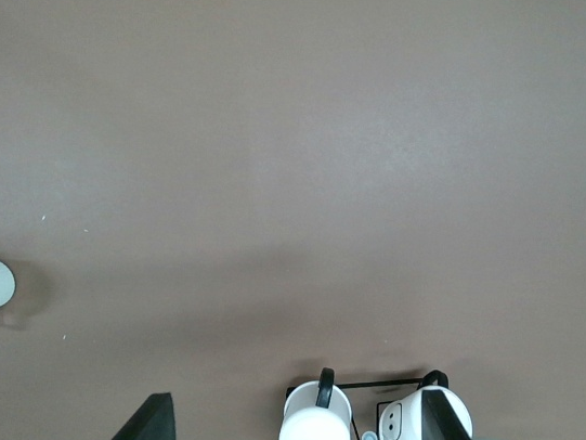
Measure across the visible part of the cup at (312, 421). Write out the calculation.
True size ≈ 8.1 cm
Edges: (282, 421), (348, 423)
Size in pixels = √((348 - 282)² + (423 - 421)²) = 66 px
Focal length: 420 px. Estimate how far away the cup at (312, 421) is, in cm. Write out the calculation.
Depth = focal length · true size / size in pixels = 420 · 8.1 / 66 = 51.5 cm
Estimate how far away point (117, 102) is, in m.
0.598
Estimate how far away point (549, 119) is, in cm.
59.6
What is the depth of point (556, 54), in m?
0.584
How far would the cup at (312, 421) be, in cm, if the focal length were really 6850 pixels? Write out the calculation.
Depth = focal length · true size / size in pixels = 6850 · 8.1 / 66 = 840.7 cm
